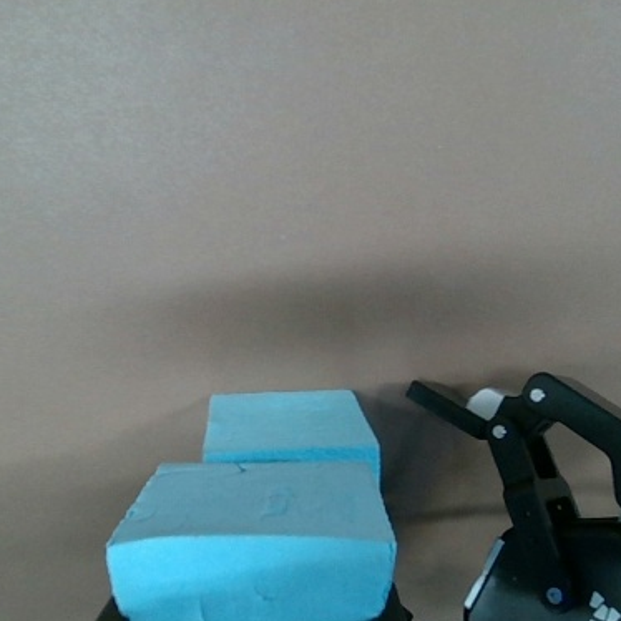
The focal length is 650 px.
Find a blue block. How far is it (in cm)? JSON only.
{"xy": [276, 425], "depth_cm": 22.5}
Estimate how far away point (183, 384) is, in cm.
26.3
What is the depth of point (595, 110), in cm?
25.2
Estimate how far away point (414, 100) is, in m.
0.244
